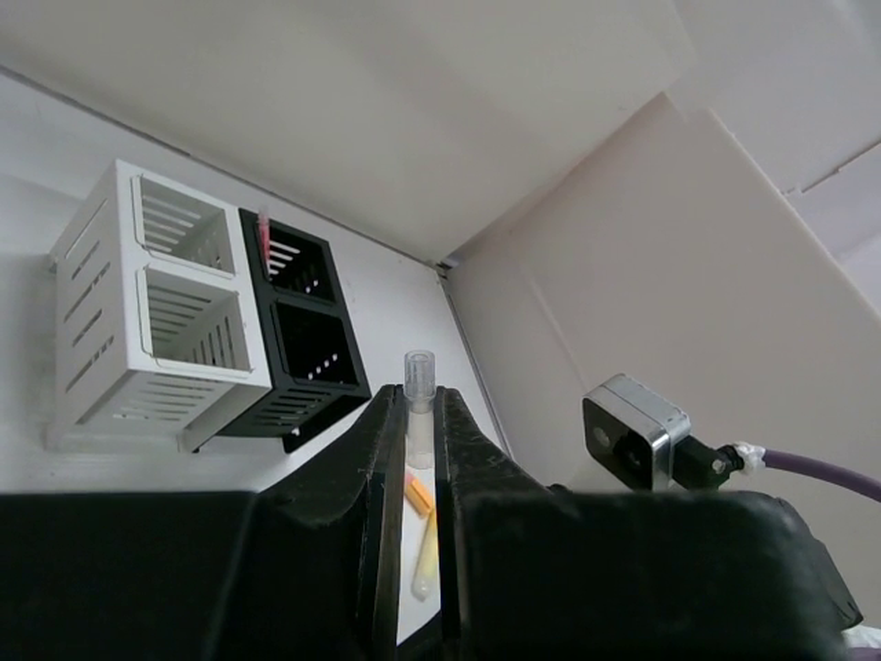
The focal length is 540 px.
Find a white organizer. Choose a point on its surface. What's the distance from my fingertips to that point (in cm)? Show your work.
Where the fingertips would meet: at (423, 397), depth ~ 14.9 cm
White organizer: at (185, 375), depth ~ 36.0 cm
Forward = object depth - fingertip depth = 36.0 - 14.9 = 21.1 cm
Right of the fingertips ~ -16.8 cm
Down from the fingertips ~ 0.8 cm
Distance = sqrt(forward**2 + right**2 + down**2) = sqrt(21.1**2 + (-16.8)**2 + 0.8**2) = 27.0 cm
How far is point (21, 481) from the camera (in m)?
0.37
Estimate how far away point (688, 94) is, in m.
0.90
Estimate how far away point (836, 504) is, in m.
0.63
